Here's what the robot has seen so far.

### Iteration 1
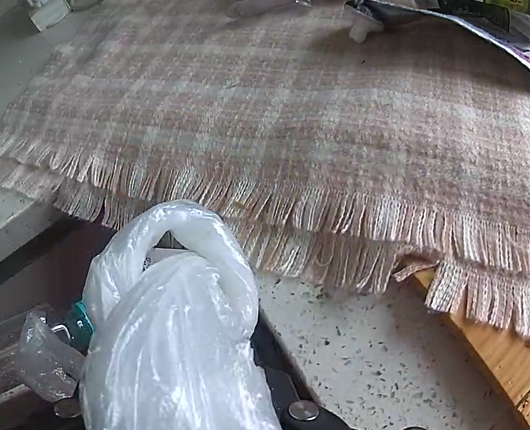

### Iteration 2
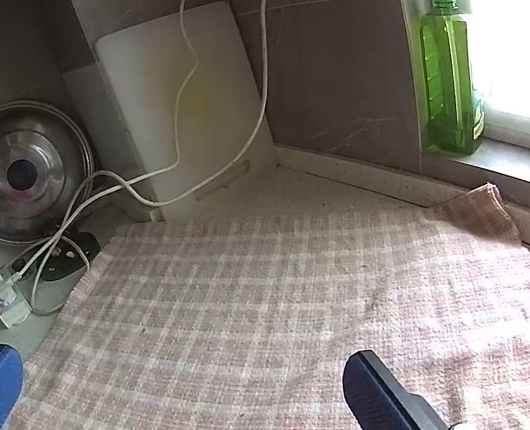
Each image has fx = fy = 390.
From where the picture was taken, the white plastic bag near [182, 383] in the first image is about 7.4cm away.
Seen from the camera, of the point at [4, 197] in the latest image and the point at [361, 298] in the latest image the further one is the point at [4, 197] in the latest image.
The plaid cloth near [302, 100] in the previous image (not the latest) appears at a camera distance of 23.8cm.
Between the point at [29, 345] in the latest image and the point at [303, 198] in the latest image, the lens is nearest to the point at [29, 345] in the latest image.
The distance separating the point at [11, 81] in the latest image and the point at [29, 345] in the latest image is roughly 52.6cm.
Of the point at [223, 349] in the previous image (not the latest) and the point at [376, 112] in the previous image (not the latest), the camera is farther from the point at [376, 112] in the previous image (not the latest).
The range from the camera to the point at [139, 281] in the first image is 9.9cm.
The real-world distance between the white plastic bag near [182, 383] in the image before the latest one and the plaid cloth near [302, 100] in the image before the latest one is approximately 20.0cm.
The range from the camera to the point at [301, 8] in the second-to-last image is 30.6cm.
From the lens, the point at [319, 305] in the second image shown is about 45.6cm away.
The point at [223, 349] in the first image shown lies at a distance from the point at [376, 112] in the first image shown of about 17.1cm.
